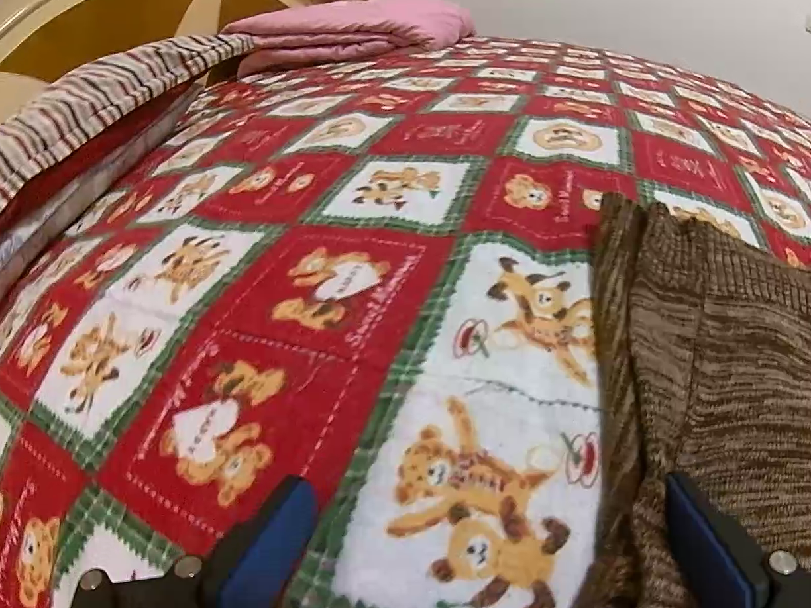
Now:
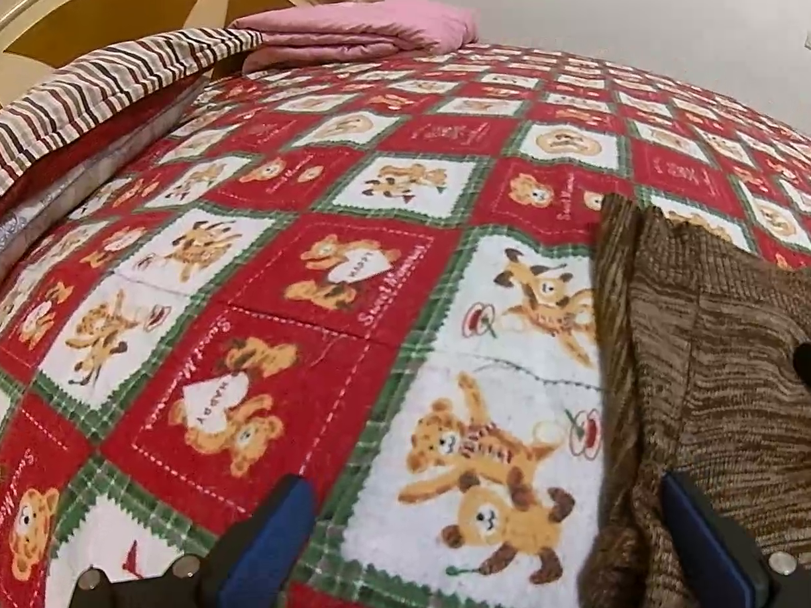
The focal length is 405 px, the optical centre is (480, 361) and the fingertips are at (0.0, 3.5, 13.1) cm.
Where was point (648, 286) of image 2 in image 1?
[650, 291]
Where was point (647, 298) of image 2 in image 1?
[648, 305]
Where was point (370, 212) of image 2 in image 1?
[360, 221]
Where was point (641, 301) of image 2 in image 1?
[642, 309]
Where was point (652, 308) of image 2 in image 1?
[654, 317]
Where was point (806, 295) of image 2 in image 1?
out of view
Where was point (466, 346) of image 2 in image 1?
[457, 367]
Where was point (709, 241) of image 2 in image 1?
[717, 238]
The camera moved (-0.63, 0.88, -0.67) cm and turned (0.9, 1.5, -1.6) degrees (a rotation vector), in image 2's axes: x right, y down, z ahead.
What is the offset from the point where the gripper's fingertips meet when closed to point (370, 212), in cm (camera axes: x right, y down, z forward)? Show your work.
Same point in image 1: (360, 221)
Lens distortion: small
Corrected for the turn = (360, 221) rotated by (-0.9, -1.5, 1.6) degrees = (353, 224)
Shift in x = 353 - 370 = -17 px
Pixels from centre = 353 - 480 = -127 px
Depth = (focal length * move right - pixels from centre * move ahead) / shift = (405 * (-0.63) - (-127) * (-0.67)) / (-17) = (-255.15 - 85.09) / (-17) = -340.24 / (-17) = 20.0 cm
Right of the camera ~ -5.9 cm
Down from the camera ~ -8.0 cm
Offset = (right, down, depth) - fingertips = (-5.9, -8.0, 20.0) - (0.0, 3.5, 13.1) = (-5.9, -11.5, 6.9) cm
Between the fingers? no
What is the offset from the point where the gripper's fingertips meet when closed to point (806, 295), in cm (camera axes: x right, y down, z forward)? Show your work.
Same point in image 1: out of view, so can't triangulate
Estimated depth ~ 16.5 cm
Right of the camera ~ 17.8 cm
Down from the camera ~ -3.6 cm
Offset = (right, down, depth) - fingertips = (17.8, -3.6, 16.5) - (0.0, 3.5, 13.1) = (17.8, -7.1, 3.4) cm
Between the fingers? no
